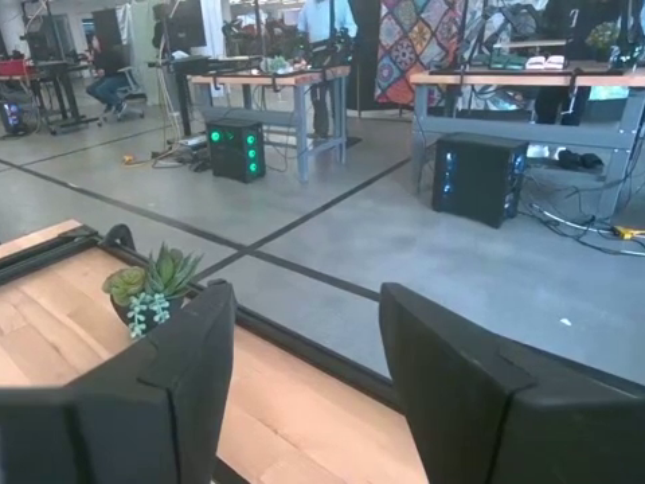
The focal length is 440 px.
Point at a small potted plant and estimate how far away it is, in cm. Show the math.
Pixel: (148, 289)
Opposite edges: (116, 311), (198, 263)
Apparent span = √((198 − 116)² + (311 − 263)²) = 95 px
Real span ≈ 12.6 cm
Distance from the camera = focal length × real span / apparent span = 440 × 12.6 / 95 = 58.4 cm
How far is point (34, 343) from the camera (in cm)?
61.5
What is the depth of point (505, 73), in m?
2.467
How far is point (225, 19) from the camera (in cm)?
416.5
